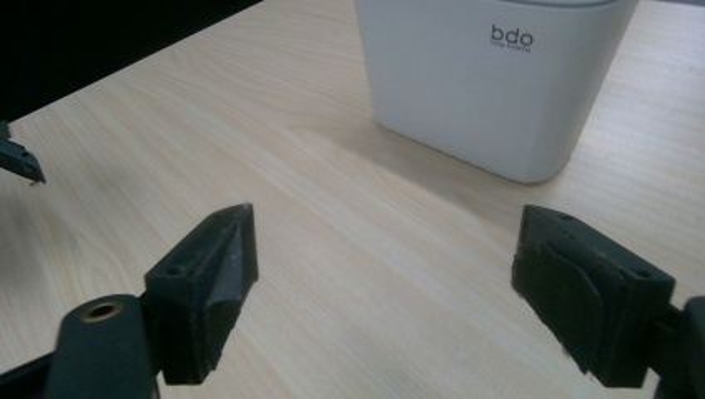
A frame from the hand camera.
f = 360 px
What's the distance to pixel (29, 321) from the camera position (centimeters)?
~22.1 cm
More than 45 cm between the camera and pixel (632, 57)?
no
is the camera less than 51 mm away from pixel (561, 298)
no
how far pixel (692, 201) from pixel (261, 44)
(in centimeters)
~42.4 cm
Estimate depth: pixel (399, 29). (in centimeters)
~21.0 cm
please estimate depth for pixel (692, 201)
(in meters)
~0.207 m
